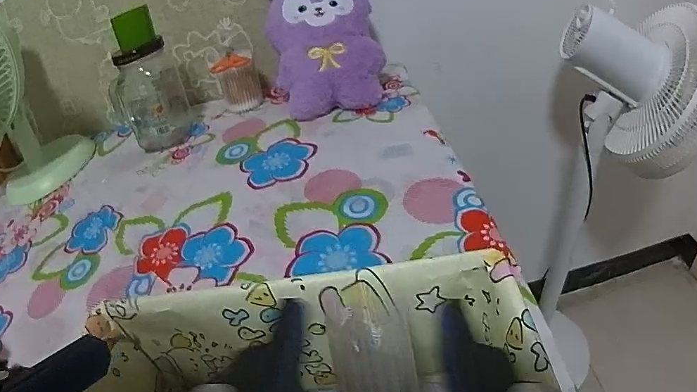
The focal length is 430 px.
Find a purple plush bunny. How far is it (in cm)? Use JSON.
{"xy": [316, 23], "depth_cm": 49.5}
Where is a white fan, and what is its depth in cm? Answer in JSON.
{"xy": [668, 74], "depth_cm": 48.9}
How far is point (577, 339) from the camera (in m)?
0.956
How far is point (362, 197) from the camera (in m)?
0.384
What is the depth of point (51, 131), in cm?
60.8
